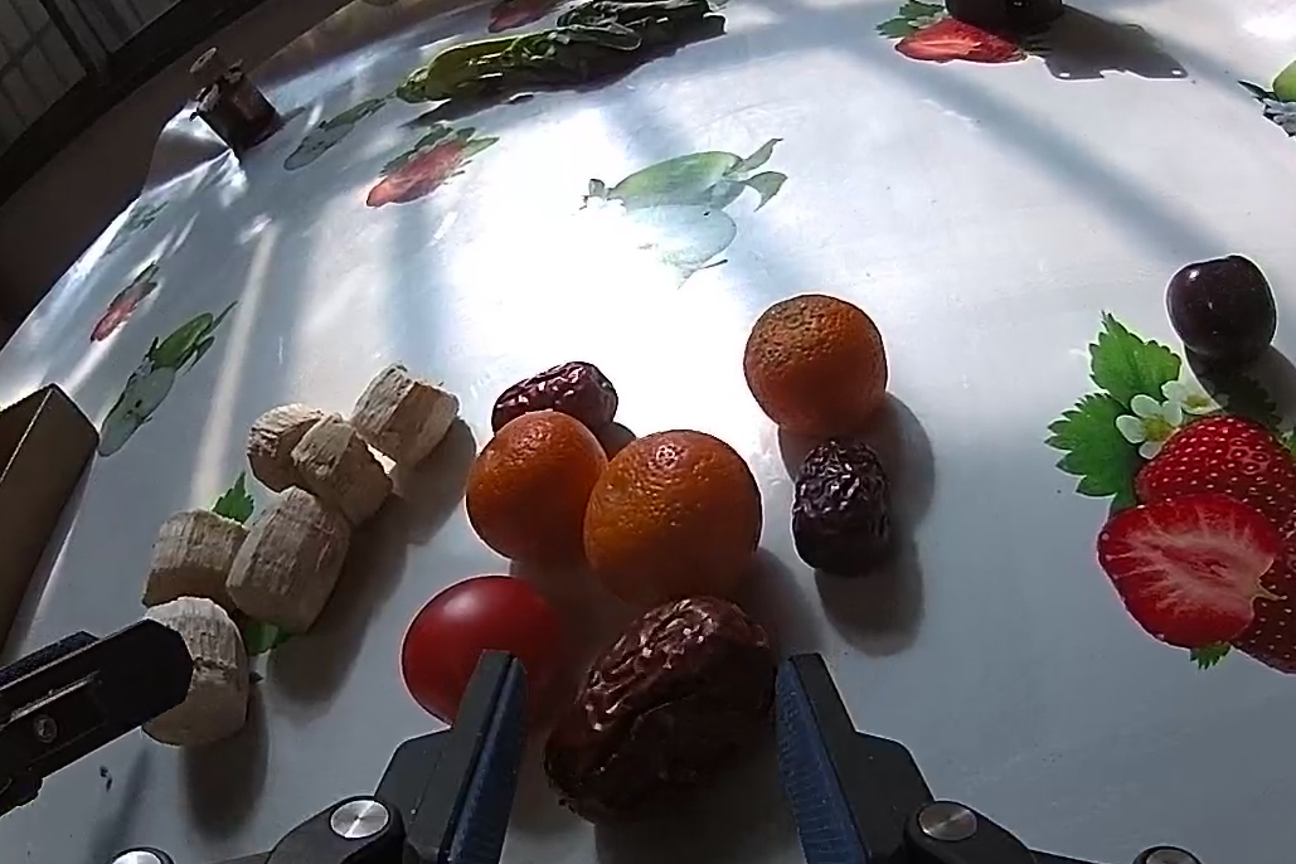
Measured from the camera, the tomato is 6 inches away.
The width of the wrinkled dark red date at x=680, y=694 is 1 inch.
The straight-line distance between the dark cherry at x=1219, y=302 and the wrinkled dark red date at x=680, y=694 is 5 inches.
